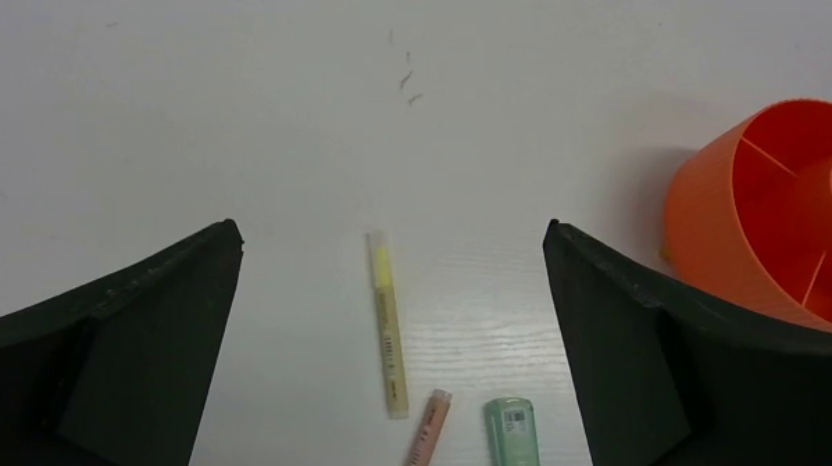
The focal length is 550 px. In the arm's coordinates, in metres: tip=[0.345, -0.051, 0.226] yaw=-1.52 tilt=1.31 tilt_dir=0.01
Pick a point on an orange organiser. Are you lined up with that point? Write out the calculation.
Orange organiser: at (760, 203)
Where the gripper would land if lowered straight down: (352, 339)
Gap right in the image ≈ 0.253 m
Gap up in the image ≈ 0.076 m
Image right, in the arm's axes = (cos(yaw), sin(yaw)) = (cos(-1.52), sin(-1.52)) = (0.051, -0.999)
Image up, in the arm's axes = (-sin(yaw), cos(yaw)) = (0.999, 0.051)
Move = gap right * image right + gap up * image up = 0.253 * (0.051, -0.999) + 0.076 * (0.999, 0.051) = (0.089, -0.249) m
Target = tip + move = (0.345, -0.051) + (0.089, -0.249) = (0.434, -0.300) m
Length of the move = sqrt(0.089^2 + (-0.249)^2) = 0.264 m
Lined up (within 0.02 m)? 0.264 >= 0.02, so no
